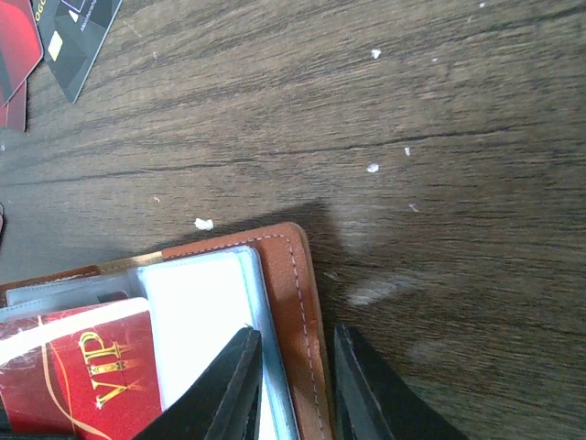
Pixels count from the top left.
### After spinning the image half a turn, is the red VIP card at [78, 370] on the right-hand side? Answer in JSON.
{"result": "yes"}

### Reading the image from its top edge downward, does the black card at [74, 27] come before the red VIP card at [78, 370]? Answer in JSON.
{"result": "yes"}

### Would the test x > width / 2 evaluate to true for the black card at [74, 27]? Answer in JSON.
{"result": "no"}

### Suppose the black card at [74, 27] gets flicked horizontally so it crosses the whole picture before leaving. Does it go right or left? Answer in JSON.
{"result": "right"}

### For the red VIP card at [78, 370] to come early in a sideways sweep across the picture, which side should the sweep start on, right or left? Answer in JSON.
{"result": "left"}

